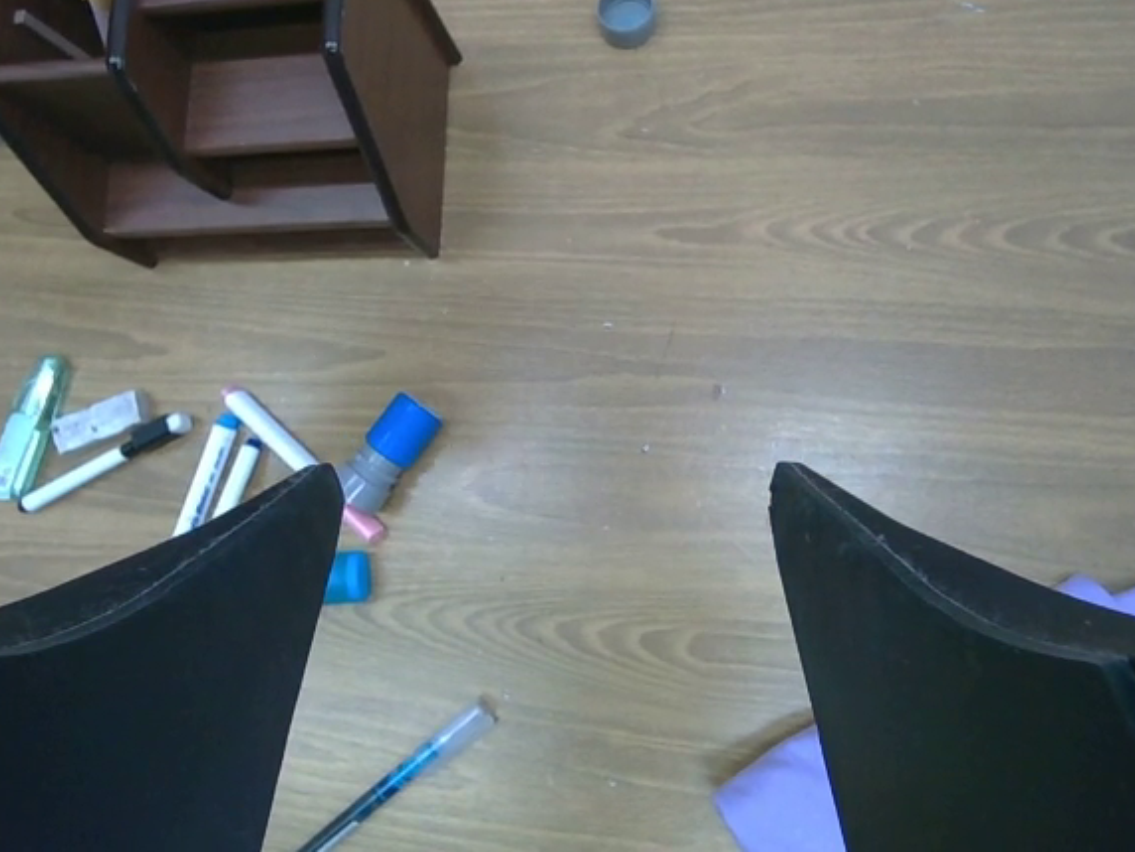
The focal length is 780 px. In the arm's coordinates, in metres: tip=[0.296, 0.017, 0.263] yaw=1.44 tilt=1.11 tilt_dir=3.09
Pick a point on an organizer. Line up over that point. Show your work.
Organizer: pixel (256, 108)
Spot straight below the gripper: (655, 534)
Gap right in the image ≈ -0.178 m
Gap up in the image ≈ 0.200 m
Image right, in the arm's axes = (cos(yaw), sin(yaw)) = (cos(1.44), sin(1.44)) = (0.130, 0.991)
Image up, in the arm's axes = (-sin(yaw), cos(yaw)) = (-0.991, 0.130)
Move = gap right * image right + gap up * image up = -0.178 * (0.130, 0.991) + 0.200 * (-0.991, 0.130) = (-0.221, -0.150) m
New position = tip + move = (0.296, 0.017) + (-0.221, -0.150) = (0.075, -0.133) m
Distance to move = sqrt((-0.221)^2 + (-0.150)^2) = 0.267 m
Lined up before moving (within 0.02 m)? 0.267 >= 0.02, so no
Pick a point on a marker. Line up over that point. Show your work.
Marker: pixel (165, 429)
Spot straight below the gripper: (655, 534)
Gap right in the image ≈ -0.268 m
Gap up in the image ≈ 0.061 m
Image right, in the arm's axes = (cos(yaw), sin(yaw)) = (cos(1.44), sin(1.44)) = (0.130, 0.991)
Image up, in the arm's axes = (-sin(yaw), cos(yaw)) = (-0.991, 0.130)
Move = gap right * image right + gap up * image up = -0.268 * (0.130, 0.991) + 0.061 * (-0.991, 0.130) = (-0.095, -0.258) m
New position = tip + move = (0.296, 0.017) + (-0.095, -0.258) = (0.201, -0.241) m
Distance to move = sqrt((-0.095)^2 + (-0.258)^2) = 0.275 m
Lined up before moving (within 0.02 m)? 0.275 >= 0.02, so no
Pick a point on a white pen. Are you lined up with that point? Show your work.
White pen: pixel (249, 455)
Spot straight below the gripper: (655, 534)
Gap right in the image ≈ -0.221 m
Gap up in the image ≈ 0.046 m
Image right, in the arm's axes = (cos(yaw), sin(yaw)) = (cos(1.44), sin(1.44)) = (0.130, 0.991)
Image up, in the arm's axes = (-sin(yaw), cos(yaw)) = (-0.991, 0.130)
Move = gap right * image right + gap up * image up = -0.221 * (0.130, 0.991) + 0.046 * (-0.991, 0.130) = (-0.074, -0.213) m
New position = tip + move = (0.296, 0.017) + (-0.074, -0.213) = (0.222, -0.196) m
Distance to move = sqrt((-0.074)^2 + (-0.213)^2) = 0.225 m
Lined up (within 0.02 m)? 0.225 >= 0.02, so no
